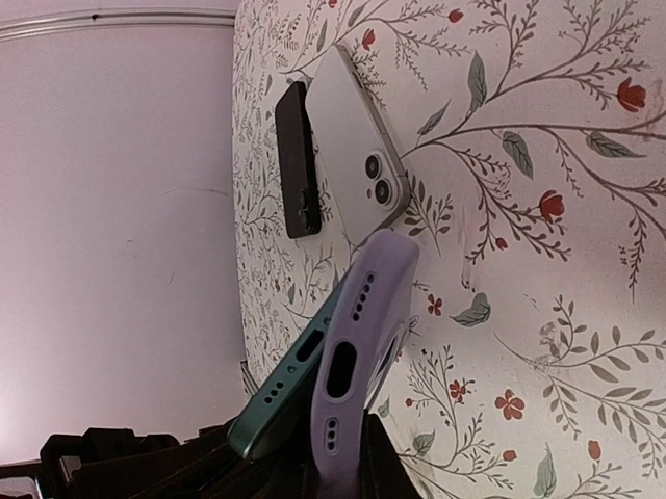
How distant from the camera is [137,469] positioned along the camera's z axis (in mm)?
86

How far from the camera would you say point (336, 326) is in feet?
0.251

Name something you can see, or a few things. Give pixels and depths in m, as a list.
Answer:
- lilac case (366, 323): 0.078 m
- teal phone (292, 390): 0.071 m

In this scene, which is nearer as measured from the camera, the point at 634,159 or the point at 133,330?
the point at 634,159

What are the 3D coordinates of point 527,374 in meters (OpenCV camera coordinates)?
(0.085, 0.056, 0.134)

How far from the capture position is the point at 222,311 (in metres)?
0.711

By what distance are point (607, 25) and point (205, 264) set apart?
70.4cm

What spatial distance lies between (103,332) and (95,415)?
0.688 ft

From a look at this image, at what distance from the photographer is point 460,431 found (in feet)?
0.566

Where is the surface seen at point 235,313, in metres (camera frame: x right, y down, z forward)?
(-0.210, 0.140, 0.727)

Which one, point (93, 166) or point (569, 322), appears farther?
point (93, 166)

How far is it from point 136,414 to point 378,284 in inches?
31.72

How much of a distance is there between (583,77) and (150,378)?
0.811 m

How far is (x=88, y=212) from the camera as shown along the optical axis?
55.2cm

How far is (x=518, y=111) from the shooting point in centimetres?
12.6

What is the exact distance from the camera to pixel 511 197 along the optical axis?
13.7 centimetres

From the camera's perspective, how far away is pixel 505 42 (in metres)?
0.123

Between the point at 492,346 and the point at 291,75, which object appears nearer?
the point at 492,346
